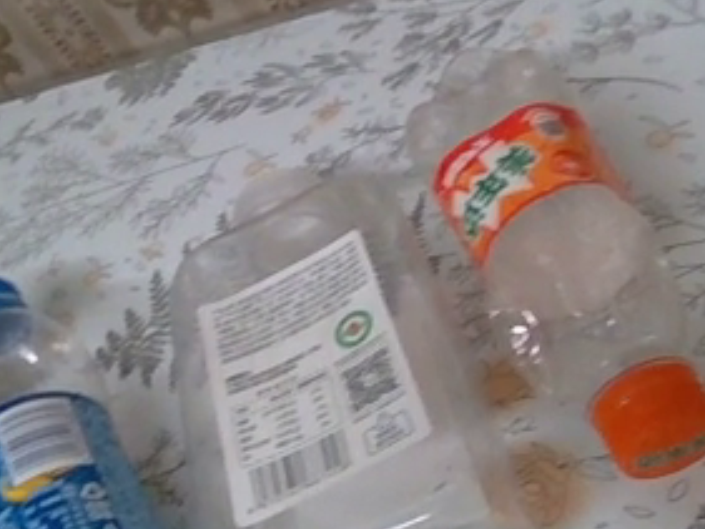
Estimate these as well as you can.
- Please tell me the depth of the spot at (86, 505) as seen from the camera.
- Looks like 29.5 cm.
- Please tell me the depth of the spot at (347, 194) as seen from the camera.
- Looks like 32.8 cm.
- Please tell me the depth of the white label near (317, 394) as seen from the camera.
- Looks like 28.4 cm.
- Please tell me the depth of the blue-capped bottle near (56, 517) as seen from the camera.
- Looks like 28.9 cm.
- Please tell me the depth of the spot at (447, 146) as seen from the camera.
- Looks like 31.8 cm.
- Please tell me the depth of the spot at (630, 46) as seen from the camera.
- Looks like 38.8 cm.
